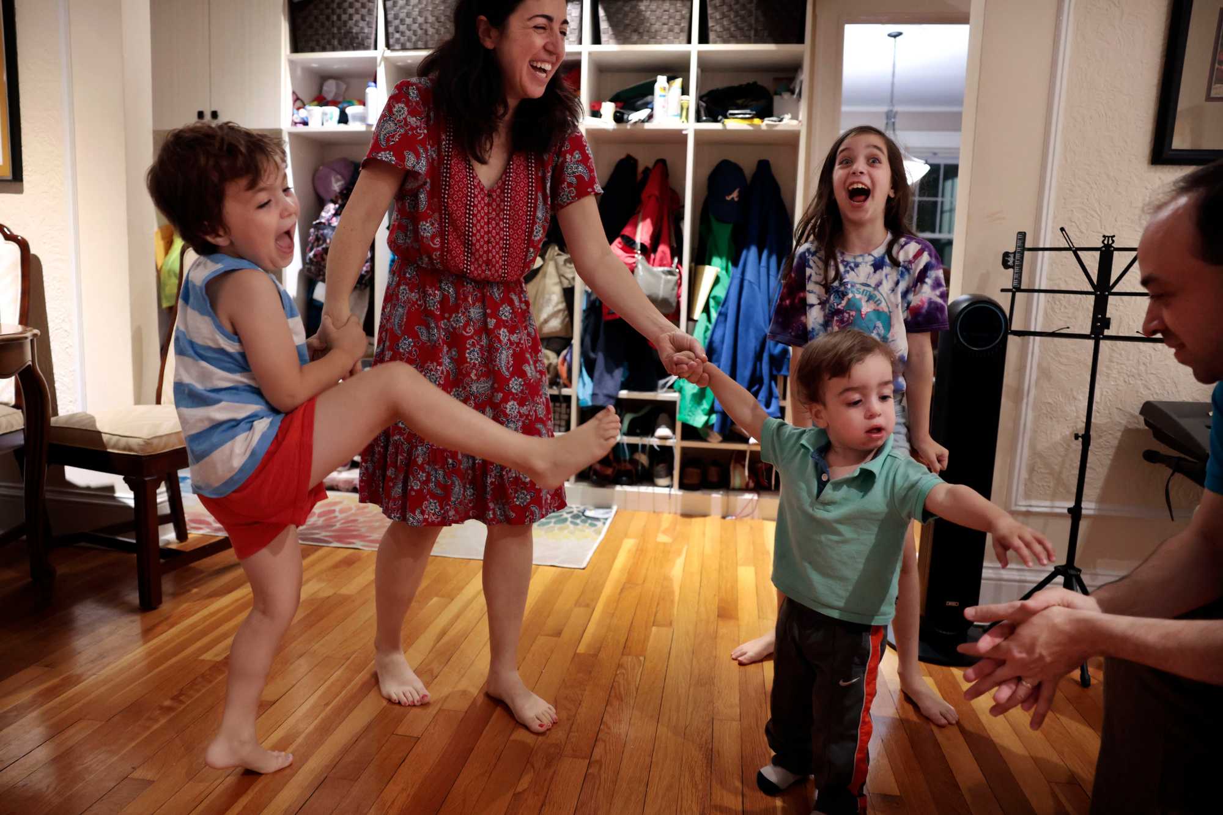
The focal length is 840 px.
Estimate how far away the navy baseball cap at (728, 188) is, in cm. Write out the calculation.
Edges: (730, 160), (720, 222)
Physical size ≈ 27.9 cm
Apparent size = sqrt((730 - 720)^2 + (222 - 160)^2) = 63 px
Distance from the camera = focal length * physical size / apparent size = 840 * 27.9 / 63 = 372.0 cm
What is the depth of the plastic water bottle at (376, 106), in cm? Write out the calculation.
Edges: (375, 84), (374, 126)
Physical size ≈ 19.5 cm
Apparent size = sqrt((375 - 374)^2 + (126 - 84)^2) = 42 px
Distance from the camera = focal length * physical size / apparent size = 840 * 19.5 / 42 = 390.0 cm
